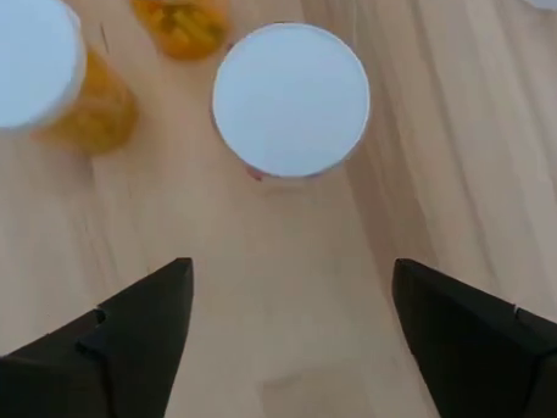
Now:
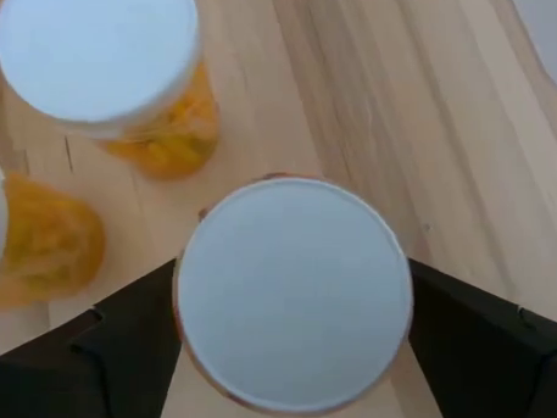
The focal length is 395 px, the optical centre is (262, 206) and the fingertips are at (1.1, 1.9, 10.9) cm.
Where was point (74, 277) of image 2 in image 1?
[117, 132]
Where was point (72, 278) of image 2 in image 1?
[115, 132]
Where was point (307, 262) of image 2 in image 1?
[303, 83]
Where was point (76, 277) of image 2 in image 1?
[118, 132]
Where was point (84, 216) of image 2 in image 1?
[122, 87]
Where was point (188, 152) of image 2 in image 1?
[205, 37]
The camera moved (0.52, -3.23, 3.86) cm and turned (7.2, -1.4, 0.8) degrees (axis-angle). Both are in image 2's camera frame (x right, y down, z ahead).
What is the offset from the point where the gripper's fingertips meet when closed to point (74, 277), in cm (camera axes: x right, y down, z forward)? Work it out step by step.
Same point in image 1: (117, 132)
Lens distortion: small
Without the rotation = (117, 132) rotated by (-7.2, 1.4, -0.8) degrees = (129, 185)
Parallax in y = 185 - 277 = -92 px
Pixels from centre = 185 - 206 = -21 px
Depth = (focal length · move down - pixels from centre · move ahead) / parallax = (395 · (-3.23) - (-21) · 3.86) / (-92) = (-1275.85 - (-81.06)) / (-92) = -1194.79 / (-92) = 13.0 cm
Right of the camera = (x - centre x) · depth / focal length = (74 - 262) · 13.0 / 395 = -6.2 cm
Down from the camera = (y - centre y) · depth / focal length = (277 - 206) · 13.0 / 395 = 2.3 cm
Offset = (right, down, depth) - fingertips = (-6.2, 2.3, 13.0) - (1.1, 1.9, 10.9) = (-7.3, 0.4, 2.1) cm
Between the fingers? no
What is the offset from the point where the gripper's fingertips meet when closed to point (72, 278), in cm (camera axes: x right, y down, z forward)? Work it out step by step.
Same point in image 1: (115, 132)
Lens distortion: small
Without the rotation = (115, 132) rotated by (-7.2, 1.4, -0.8) degrees = (127, 185)
Parallax in y = 185 - 278 = -93 px
Pixels from centre = 185 - 206 = -21 px
Depth = (focal length · move down - pixels from centre · move ahead) / parallax = (395 · (-3.23) - (-21) · 3.86) / (-93) = (-1275.85 - (-81.06)) / (-93) = -1194.79 / (-93) = 12.8 cm
Right of the camera = (x - centre x) · depth / focal length = (72 - 262) · 12.8 / 395 = -6.2 cm
Down from the camera = (y - centre y) · depth / focal length = (278 - 206) · 12.8 / 395 = 2.3 cm
Offset = (right, down, depth) - fingertips = (-6.2, 2.3, 12.8) - (1.1, 1.9, 10.9) = (-7.3, 0.4, 1.9) cm
Between the fingers? no
